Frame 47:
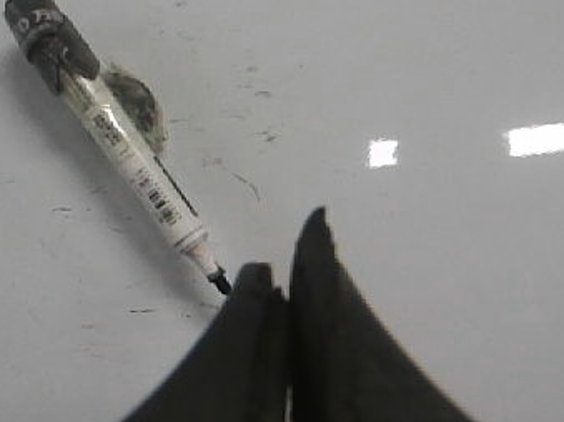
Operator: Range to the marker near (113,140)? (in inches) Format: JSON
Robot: {"answer_in": 12}
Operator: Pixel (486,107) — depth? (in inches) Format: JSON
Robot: {"answer_in": 13}
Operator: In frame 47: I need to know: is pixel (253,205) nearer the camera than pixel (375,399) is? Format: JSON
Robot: {"answer": false}
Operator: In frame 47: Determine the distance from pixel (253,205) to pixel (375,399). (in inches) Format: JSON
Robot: {"answer_in": 10}
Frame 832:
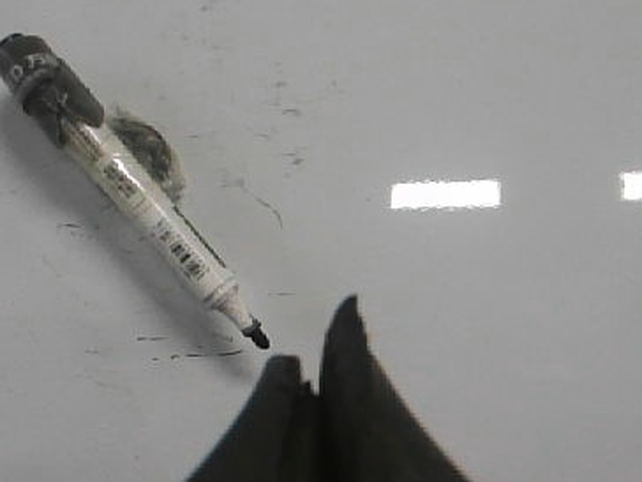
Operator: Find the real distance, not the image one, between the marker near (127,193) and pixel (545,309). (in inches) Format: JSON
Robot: {"answer_in": 6}
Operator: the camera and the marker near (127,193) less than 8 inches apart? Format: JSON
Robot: {"answer": false}
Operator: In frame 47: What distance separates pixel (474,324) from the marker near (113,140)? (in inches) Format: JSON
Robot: {"answer_in": 6}
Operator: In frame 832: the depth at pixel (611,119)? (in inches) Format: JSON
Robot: {"answer_in": 13}
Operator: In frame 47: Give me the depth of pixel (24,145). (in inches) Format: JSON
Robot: {"answer_in": 13}
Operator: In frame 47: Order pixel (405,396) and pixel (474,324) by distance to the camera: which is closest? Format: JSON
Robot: {"answer": "pixel (405,396)"}
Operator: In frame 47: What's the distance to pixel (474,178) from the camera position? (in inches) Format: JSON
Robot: {"answer_in": 13}
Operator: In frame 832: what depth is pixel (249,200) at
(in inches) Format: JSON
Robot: {"answer_in": 13}
